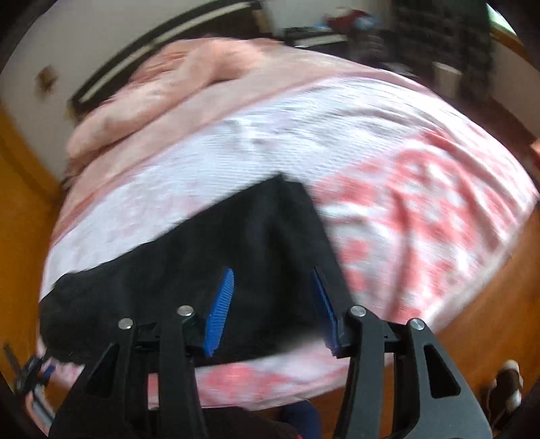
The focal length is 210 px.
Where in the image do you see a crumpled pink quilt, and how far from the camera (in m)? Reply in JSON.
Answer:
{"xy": [162, 88], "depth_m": 0.697}

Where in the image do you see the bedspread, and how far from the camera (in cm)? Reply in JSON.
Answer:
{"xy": [421, 209], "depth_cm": 21.6}

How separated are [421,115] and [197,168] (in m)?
0.490

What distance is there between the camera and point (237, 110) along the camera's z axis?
0.487 meters

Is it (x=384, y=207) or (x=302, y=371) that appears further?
(x=384, y=207)

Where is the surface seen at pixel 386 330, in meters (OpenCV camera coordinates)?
(0.047, 0.044, 0.068)

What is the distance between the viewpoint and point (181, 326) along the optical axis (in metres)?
0.068

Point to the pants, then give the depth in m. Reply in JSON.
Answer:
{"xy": [243, 243], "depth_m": 0.243}

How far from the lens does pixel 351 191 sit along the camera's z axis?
262 millimetres

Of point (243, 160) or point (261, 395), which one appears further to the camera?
point (243, 160)

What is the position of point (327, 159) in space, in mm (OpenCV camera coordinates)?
(87, -98, 305)

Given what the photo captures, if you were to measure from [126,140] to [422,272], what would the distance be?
1140mm

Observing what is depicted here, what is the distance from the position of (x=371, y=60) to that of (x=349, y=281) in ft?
7.282

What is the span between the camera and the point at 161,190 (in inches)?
15.49

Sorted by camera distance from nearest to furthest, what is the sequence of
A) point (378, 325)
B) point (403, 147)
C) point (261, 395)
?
1. point (378, 325)
2. point (261, 395)
3. point (403, 147)

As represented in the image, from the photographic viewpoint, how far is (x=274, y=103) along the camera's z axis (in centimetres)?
45.6

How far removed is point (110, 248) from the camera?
1.161 feet

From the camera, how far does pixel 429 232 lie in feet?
0.643

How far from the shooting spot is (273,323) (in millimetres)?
184

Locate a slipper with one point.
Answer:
(506, 381)

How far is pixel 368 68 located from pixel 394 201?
1.689 feet
